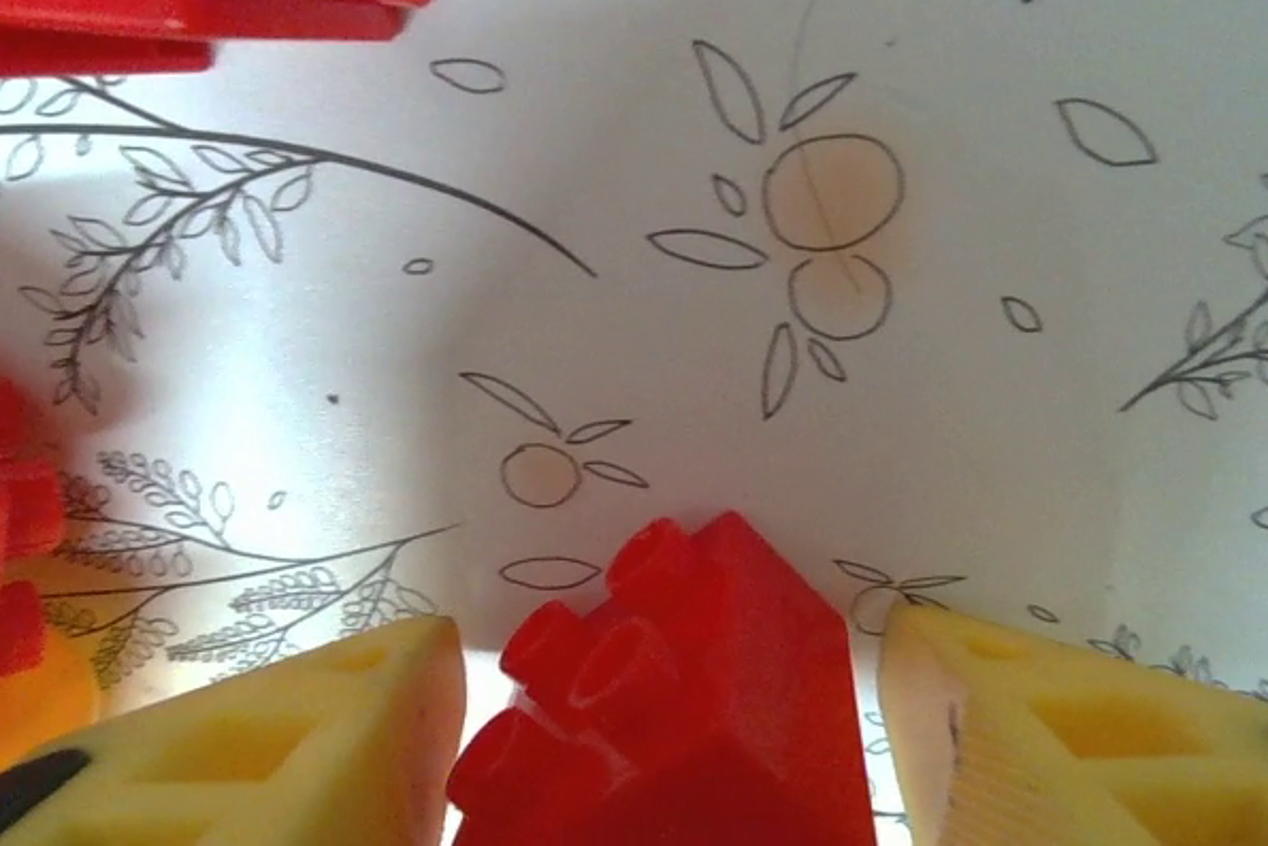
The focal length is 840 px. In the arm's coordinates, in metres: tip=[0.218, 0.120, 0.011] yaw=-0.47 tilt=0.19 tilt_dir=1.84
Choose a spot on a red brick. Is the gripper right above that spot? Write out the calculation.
Red brick: pixel (678, 729)
Going straight down, the gripper lands at: (675, 651)
Offset right in the image ~ 0.003 m
Offset up in the image ~ 0.010 m, ignoring height (the point only appears below the landing spot because of the viewpoint)
Image right, in the arm's axes = (cos(yaw), sin(yaw)) = (cos(-0.47), sin(-0.47)) = (0.892, -0.453)
Image up, in the arm's axes = (-sin(yaw), cos(yaw)) = (0.453, 0.892)
Move = offset right * image right + offset up * image up = 0.003 * (0.892, -0.453) + 0.010 * (0.453, 0.892) = (0.007, 0.008) m
New position = tip + move = (0.218, 0.120) + (0.007, 0.008) = (0.225, 0.128) m
Length of the move = sqrt(0.007**2 + 0.008**2) = 0.011 m
Lined up (within 0.02 m)? 0.011 < 0.02, so yes
